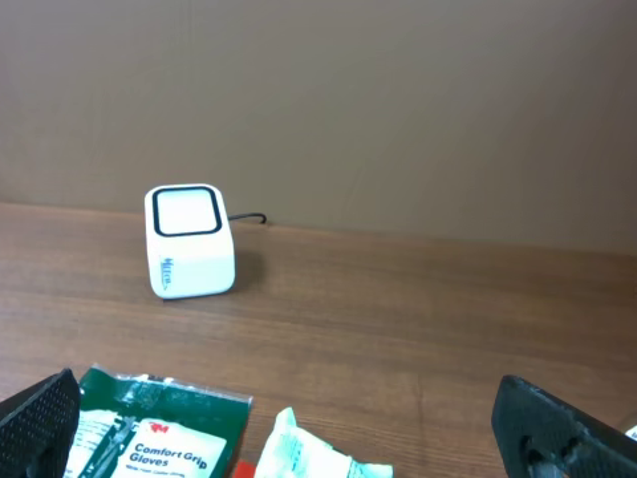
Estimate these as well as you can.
If a robot cleared objects in order of distance from the camera, nearest first, would the white box-shaped barcode scanner be cleared before the package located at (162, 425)?
1) yes
2) no

2

If the robot collected items in top-down order as shown in the photo, which of the white box-shaped barcode scanner or the package would be collected later?
1) the white box-shaped barcode scanner
2) the package

2

Which way should the wrist camera pan, right or left, to push the package out of the image soonest?
1) left
2) right

2

